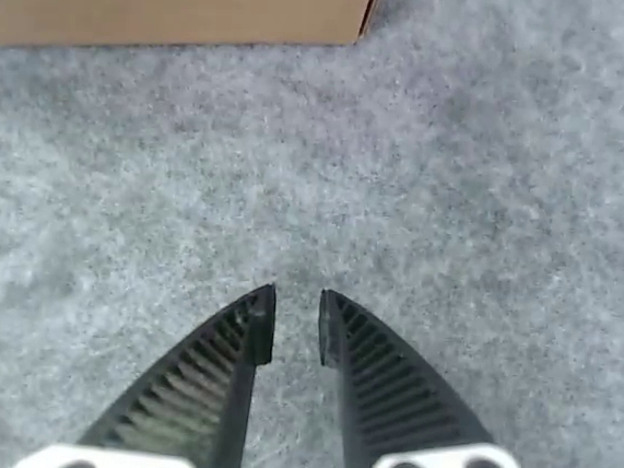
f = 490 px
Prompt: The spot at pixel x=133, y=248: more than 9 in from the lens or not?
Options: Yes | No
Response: No

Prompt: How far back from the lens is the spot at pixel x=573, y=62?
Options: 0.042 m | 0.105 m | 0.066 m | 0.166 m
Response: 0.166 m

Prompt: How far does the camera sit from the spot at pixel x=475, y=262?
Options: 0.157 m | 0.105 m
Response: 0.157 m

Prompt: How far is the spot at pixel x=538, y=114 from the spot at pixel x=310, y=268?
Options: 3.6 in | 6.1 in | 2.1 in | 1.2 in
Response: 3.6 in

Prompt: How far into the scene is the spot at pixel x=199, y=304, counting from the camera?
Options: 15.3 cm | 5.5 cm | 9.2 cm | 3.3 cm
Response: 15.3 cm

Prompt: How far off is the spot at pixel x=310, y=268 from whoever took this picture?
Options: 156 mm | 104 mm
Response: 156 mm

